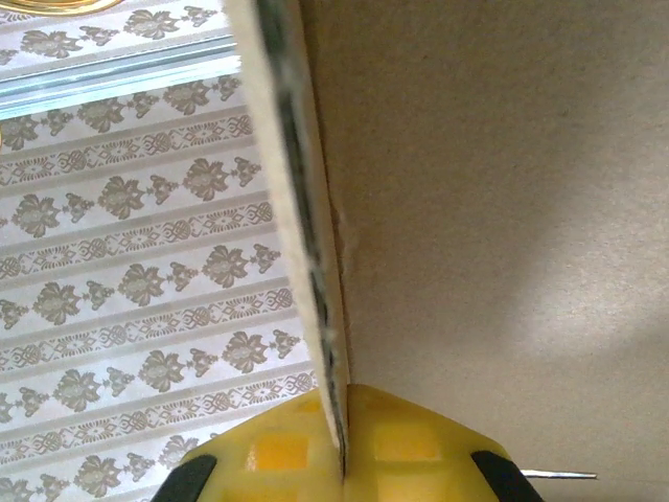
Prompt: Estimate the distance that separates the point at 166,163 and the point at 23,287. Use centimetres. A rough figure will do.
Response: ~30 centimetres

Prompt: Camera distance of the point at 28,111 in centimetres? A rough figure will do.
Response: I'd estimate 63 centimetres.

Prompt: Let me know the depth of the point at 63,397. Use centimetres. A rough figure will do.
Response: I'd say 64 centimetres.

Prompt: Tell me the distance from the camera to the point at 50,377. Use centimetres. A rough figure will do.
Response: Roughly 64 centimetres.

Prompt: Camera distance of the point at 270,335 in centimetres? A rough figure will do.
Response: It's 66 centimetres away.

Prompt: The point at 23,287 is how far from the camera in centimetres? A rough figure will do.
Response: It's 63 centimetres away.

